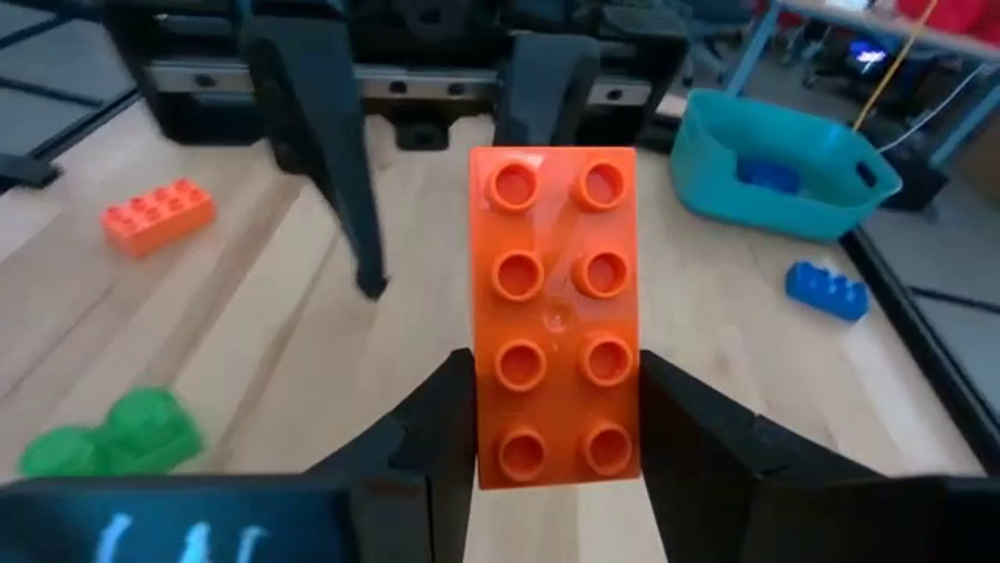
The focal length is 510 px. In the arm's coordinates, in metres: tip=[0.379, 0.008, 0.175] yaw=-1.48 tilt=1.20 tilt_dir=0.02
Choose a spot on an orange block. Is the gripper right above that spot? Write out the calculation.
Orange block: at (555, 421)
Where the gripper would land: (551, 371)
Offset right in the picture ≈ -0.001 m
Offset up in the picture ≈ -0.016 m
Picture right, in the arm's axes = (cos(yaw), sin(yaw)) = (cos(-1.48), sin(-1.48)) = (0.091, -0.996)
Picture up, in the arm's axes = (-sin(yaw), cos(yaw)) = (0.996, 0.091)
Move = offset right × picture right + offset up × picture up = -0.001 × (0.091, -0.996) + (-0.016) × (0.996, 0.091) = (-0.016, 0.000) m
Target = tip + move = (0.379, 0.008) + (-0.016, 0.000) = (0.363, 0.008) m
Distance to move = √((-0.016)² + 0.000²) = 0.016 m
Lined up (within 0.02 m)? 0.016 < 0.02, so yes
